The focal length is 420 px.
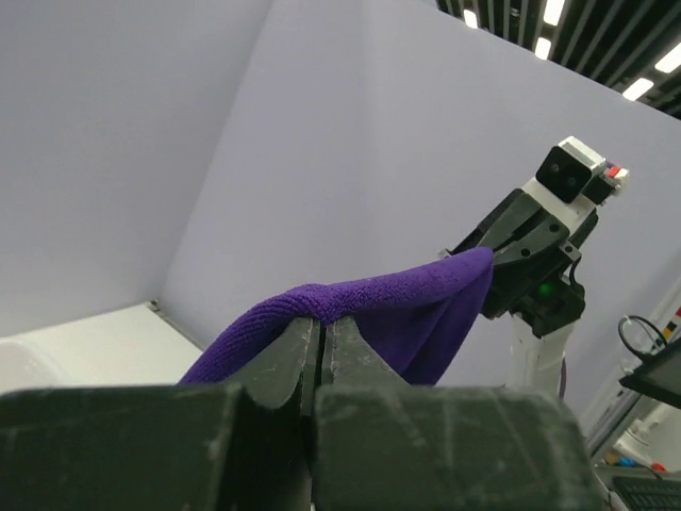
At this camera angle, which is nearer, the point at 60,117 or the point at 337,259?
the point at 60,117

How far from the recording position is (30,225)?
0.736 metres

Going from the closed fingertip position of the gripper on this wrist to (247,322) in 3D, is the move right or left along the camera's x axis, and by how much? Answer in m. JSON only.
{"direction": "left", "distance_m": 0.024}

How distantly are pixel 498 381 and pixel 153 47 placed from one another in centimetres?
91.2

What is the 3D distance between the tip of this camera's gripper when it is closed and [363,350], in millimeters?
55

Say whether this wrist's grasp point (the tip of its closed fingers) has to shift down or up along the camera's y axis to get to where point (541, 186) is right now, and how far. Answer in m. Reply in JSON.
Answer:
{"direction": "up", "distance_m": 0.083}

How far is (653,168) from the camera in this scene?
69.4 centimetres

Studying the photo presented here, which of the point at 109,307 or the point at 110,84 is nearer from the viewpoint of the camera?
the point at 110,84

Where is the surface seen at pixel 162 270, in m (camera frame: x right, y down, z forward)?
(-0.488, 0.025, 1.116)

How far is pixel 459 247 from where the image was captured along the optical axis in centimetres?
38.9

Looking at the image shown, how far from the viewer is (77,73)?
26.00 inches

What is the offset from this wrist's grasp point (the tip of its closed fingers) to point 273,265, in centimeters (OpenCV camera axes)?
(-16.3, -0.6, 86.6)

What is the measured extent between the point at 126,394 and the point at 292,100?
98.1 cm

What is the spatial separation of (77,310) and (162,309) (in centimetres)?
25.2

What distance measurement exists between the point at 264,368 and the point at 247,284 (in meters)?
0.997

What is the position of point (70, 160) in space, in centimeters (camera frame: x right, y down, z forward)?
(-48.4, -18.0, 73.1)

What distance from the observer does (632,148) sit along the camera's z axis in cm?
69.9

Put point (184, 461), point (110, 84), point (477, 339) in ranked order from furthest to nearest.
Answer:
point (477, 339), point (110, 84), point (184, 461)

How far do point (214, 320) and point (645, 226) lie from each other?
977 millimetres

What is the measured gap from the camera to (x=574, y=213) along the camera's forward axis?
0.359 m

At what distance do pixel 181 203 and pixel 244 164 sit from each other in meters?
0.188

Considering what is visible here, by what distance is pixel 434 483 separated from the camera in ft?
0.097

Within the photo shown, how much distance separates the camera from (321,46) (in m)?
0.893

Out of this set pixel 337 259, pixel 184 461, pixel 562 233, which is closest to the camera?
pixel 184 461

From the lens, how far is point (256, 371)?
3.28 inches

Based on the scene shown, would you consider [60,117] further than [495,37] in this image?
No

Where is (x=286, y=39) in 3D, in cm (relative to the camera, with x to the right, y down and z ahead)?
(-12.7, -49.4, 92.3)
